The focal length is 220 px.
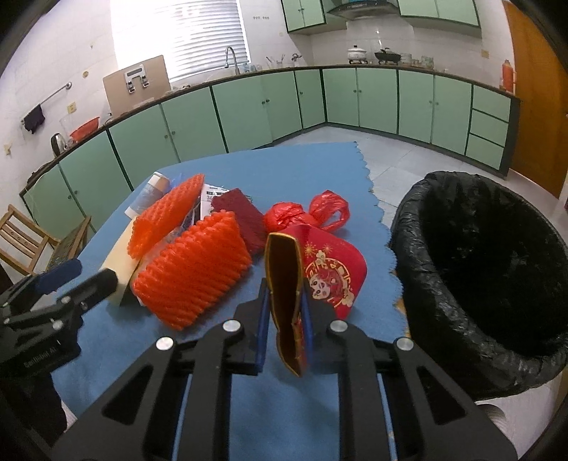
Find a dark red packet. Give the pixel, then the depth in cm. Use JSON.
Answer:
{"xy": [241, 213], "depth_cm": 24.7}

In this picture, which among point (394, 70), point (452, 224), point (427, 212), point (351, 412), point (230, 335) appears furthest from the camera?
point (394, 70)

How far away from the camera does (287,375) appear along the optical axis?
0.14 meters

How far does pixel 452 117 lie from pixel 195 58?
8.096 ft

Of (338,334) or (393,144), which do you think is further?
(393,144)

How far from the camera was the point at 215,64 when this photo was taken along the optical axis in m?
1.67

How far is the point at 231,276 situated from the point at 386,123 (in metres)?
2.25

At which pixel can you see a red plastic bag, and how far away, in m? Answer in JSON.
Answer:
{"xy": [304, 216], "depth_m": 0.229}

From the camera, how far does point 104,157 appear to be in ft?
3.48

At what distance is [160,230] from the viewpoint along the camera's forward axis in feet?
0.59

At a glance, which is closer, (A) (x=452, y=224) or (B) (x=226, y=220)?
(B) (x=226, y=220)

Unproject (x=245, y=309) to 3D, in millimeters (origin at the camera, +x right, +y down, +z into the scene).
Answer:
(-18, 34, 91)

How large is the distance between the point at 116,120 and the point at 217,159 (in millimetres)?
1260

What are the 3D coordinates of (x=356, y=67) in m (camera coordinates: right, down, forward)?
(0.718, -1.674, 1.657)

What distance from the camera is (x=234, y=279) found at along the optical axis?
0.20m

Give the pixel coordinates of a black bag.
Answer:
(490, 255)

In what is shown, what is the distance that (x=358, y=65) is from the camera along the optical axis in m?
1.63

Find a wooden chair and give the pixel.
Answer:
[25,241]

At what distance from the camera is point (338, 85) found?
1.94 metres

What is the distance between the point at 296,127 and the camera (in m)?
2.13

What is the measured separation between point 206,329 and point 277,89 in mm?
2140
